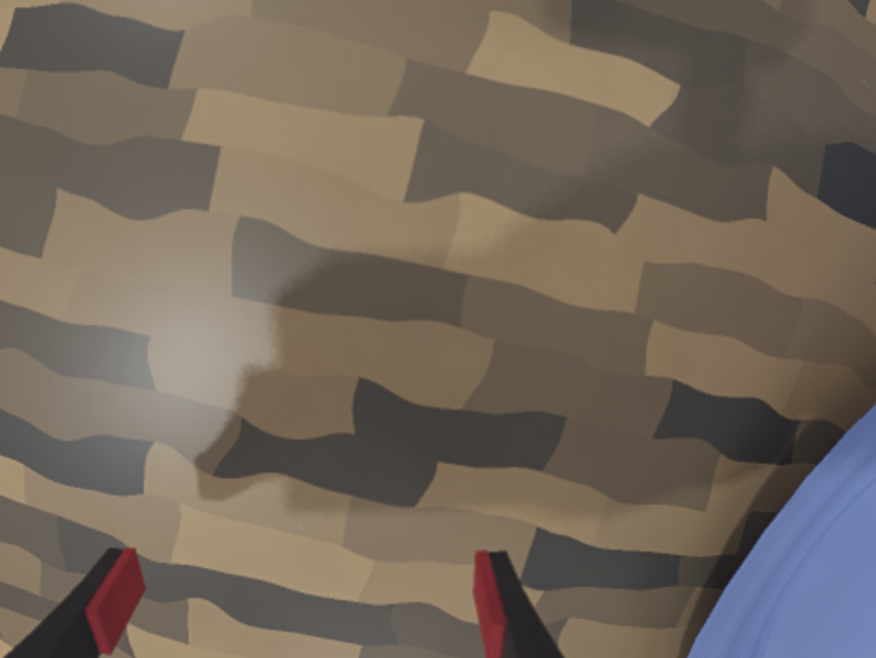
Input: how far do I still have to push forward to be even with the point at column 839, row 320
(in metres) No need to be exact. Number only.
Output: 0.03
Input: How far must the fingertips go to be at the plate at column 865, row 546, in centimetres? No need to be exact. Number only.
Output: 18
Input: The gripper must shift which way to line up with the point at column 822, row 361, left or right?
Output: right
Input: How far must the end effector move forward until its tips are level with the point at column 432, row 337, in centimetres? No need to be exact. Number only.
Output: 3
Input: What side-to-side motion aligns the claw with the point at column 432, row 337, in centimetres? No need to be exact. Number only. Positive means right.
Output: +3
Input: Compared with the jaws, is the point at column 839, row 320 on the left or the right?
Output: right
